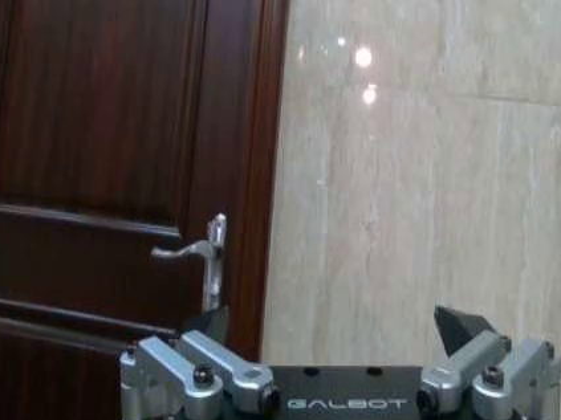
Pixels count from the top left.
Question: What's the distance between pixel (x=559, y=264) and pixel (x=159, y=329)? Measure in centimeters. Just the number.
Answer: 66.0

Question: Are the camera and pixel (x=410, y=227) less than 100 cm apart?
Answer: Yes.

Question: What's the camera's distance to pixel (x=198, y=252)? Measure in centimeters. Just the number.
Answer: 75.2

Question: Estimate the distance between the camera and pixel (x=559, y=264). Measure in centimeters. Just the number.
Answer: 58.2

